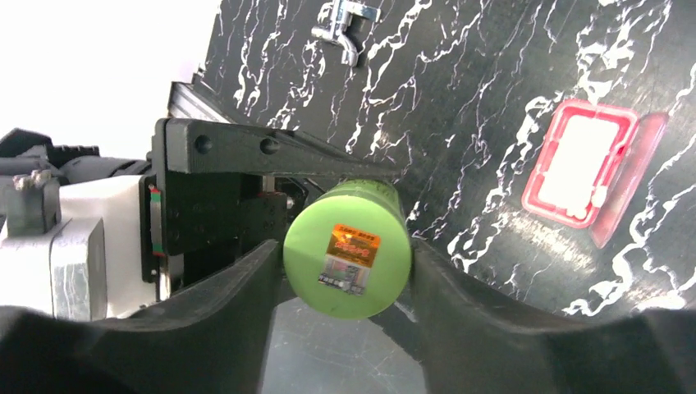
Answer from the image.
In this picture, how far from the camera is the spot at (547,364)? A rough figure will do. Answer: 5 centimeters.
Tell me the distance between the camera and the spot at (342,351). A rough figure will do. Answer: 57 centimeters.
what's the real distance the case at (583,168) to the spot at (608,298)
A rough figure will do. Answer: 13 centimeters.
I want to know how far the case at (583,168) is from the camera. A rough figure will do. Answer: 35 centimeters.
the depth at the spot at (606,38)? A rough figure will do. Answer: 33 centimeters.
Is the spot at (187,116) nearer than 36 centimeters to the camera or not? (yes/no) Answer: No.
